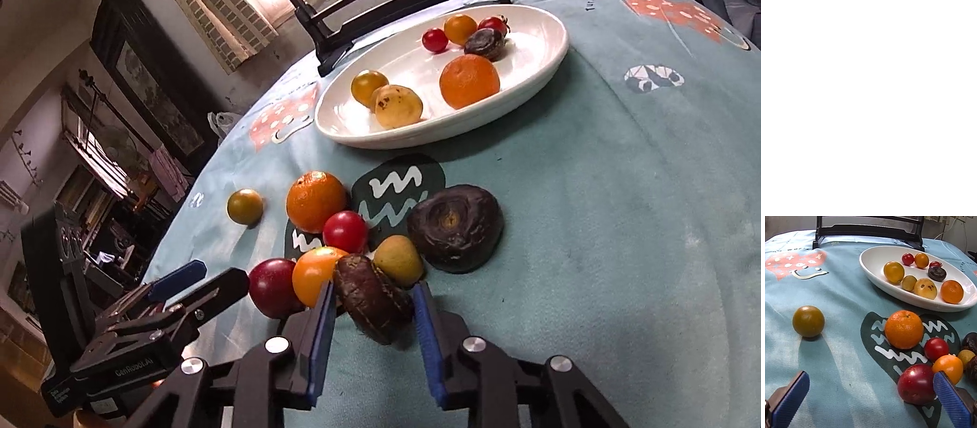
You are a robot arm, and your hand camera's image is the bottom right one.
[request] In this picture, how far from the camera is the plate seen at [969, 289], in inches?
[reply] Looks like 11.3 inches.
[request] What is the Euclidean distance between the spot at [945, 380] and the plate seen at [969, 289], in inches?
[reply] Around 11.0 inches, point to point.
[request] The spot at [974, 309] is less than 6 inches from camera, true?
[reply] no
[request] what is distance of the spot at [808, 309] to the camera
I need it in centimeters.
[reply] 16.3 centimeters, roughly.
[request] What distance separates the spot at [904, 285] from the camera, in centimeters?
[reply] About 25.3 centimeters from the camera.
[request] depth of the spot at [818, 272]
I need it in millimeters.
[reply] I'd estimate 288 millimeters.
